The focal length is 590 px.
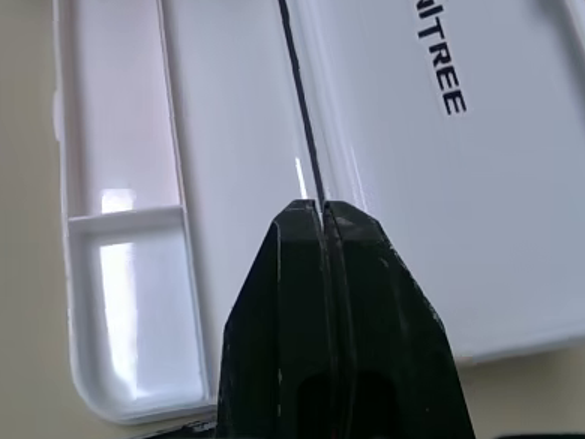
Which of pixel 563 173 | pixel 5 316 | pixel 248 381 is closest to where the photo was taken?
pixel 248 381

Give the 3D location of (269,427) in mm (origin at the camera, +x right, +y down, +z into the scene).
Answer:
(-3, 27, 78)

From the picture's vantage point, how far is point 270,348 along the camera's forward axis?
0.290 feet

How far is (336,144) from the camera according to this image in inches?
7.98

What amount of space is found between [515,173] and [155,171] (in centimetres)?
11.6

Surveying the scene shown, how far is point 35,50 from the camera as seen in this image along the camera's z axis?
21.6cm

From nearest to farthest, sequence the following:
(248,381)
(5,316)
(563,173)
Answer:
(248,381)
(563,173)
(5,316)

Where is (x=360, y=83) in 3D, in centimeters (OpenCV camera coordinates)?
(2.3, -4.7, 20.2)

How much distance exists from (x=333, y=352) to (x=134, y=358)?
11.5 cm

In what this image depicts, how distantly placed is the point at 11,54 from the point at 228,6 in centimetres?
8.4

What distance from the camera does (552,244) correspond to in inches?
5.79

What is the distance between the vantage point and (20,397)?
180 mm

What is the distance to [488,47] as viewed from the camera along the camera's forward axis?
0.166m

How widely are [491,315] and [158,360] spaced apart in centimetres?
10.0

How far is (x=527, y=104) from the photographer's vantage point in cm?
15.6

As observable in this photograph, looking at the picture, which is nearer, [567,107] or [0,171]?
[567,107]

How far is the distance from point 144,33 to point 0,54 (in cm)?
5.4

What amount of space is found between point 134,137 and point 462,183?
4.44 inches

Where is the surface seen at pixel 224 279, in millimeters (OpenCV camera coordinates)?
(-23, 20, 195)

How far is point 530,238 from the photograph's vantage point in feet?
0.498

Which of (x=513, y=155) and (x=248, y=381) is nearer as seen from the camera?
(x=248, y=381)

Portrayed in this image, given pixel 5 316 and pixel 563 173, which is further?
pixel 5 316

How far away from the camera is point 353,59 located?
20.5cm
